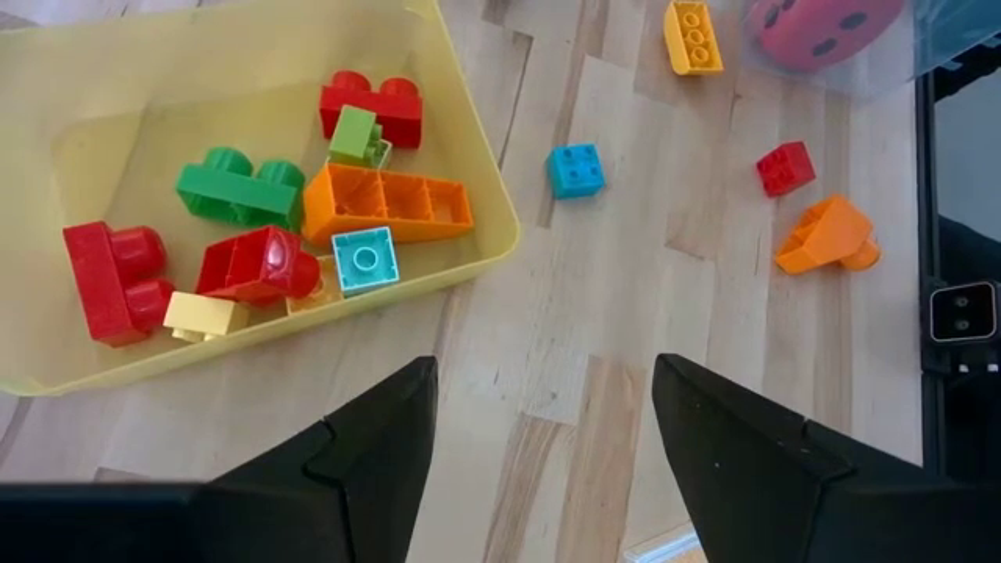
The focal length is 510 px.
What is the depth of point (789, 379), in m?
0.375
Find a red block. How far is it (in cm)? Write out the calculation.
Pixel: (116, 257)
Edge pixels: (110, 230), (140, 340)
Apparent span = sqrt((140 - 110)^2 + (340 - 230)^2) = 114 px
True span ≈ 6.3 cm
Distance from the camera = focal length * true span / apparent span = 510 * 6.3 / 114 = 28.2 cm
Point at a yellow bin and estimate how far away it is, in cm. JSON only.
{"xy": [136, 91], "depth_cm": 32.0}
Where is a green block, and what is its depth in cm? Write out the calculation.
Pixel: (235, 197)
Edge pixels: (180, 175), (301, 201)
Apparent span = sqrt((301 - 180)^2 + (201 - 175)^2) = 124 px
True span ≈ 6.8 cm
Distance from the camera = focal length * true span / apparent span = 510 * 6.8 / 124 = 28.0 cm
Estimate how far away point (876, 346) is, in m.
0.398
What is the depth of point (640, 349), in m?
0.357
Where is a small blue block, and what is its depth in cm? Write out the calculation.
Pixel: (363, 247)
Edge pixels: (336, 266), (393, 254)
Apparent span = sqrt((393 - 336)^2 + (266 - 254)^2) = 58 px
True span ≈ 3.2 cm
Distance from the camera = focal length * true span / apparent span = 510 * 3.2 / 58 = 28.1 cm
